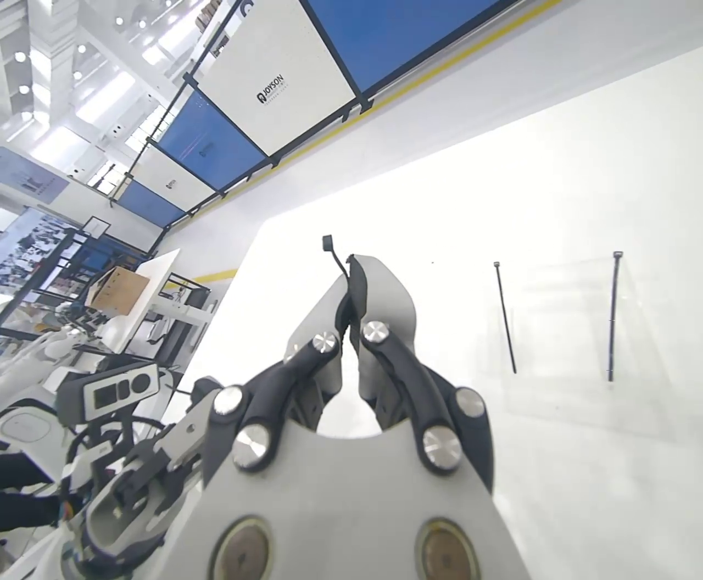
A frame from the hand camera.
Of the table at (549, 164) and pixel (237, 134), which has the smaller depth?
The table at (549, 164) is closer to the camera.
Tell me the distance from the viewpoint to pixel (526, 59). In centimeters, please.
Somewhere near 138.2 cm.
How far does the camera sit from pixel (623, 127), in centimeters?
Approximately 26.9 cm.
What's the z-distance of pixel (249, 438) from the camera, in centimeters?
Somewhere near 5.6 cm.
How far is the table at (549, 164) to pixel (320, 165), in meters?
Somewhere around 2.229 m.
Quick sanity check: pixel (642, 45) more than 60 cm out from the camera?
Yes
